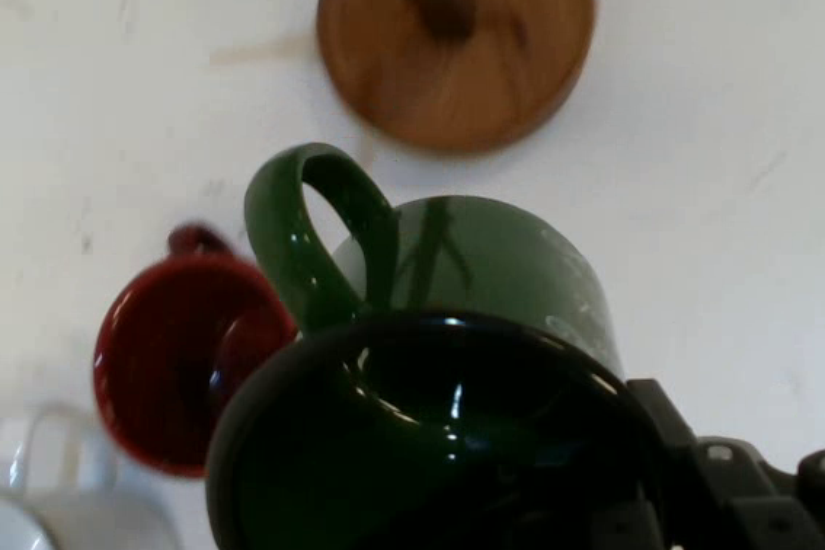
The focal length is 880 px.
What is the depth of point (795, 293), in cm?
41.3
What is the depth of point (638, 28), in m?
0.456
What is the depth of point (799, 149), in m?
0.424
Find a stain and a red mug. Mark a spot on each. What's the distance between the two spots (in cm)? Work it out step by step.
Stain: at (299, 45), depth ~ 50.3 cm
Red mug: at (198, 320), depth ~ 44.4 cm
Gap in the image plane ~ 15.9 cm
Depth gap = 50.3 - 44.4 = 5.9 cm
Total distance = sqrt(gap in the image plane**2 + depth gap**2) = sqrt(15.9**2 + 5.9**2) = 17.0 cm
